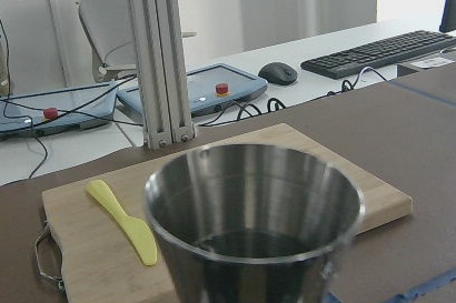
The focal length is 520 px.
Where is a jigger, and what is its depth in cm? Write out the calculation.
Location: (258, 270)
Endpoints: (159, 245), (346, 245)
Span in pixels = 346 - 159 = 187 px
True span ≈ 6.4 cm
Depth = focal length · true span / span in pixels = 520 · 6.4 / 187 = 17.8 cm
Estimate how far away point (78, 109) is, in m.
1.101
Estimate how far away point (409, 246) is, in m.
0.462
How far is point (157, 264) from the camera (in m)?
0.448
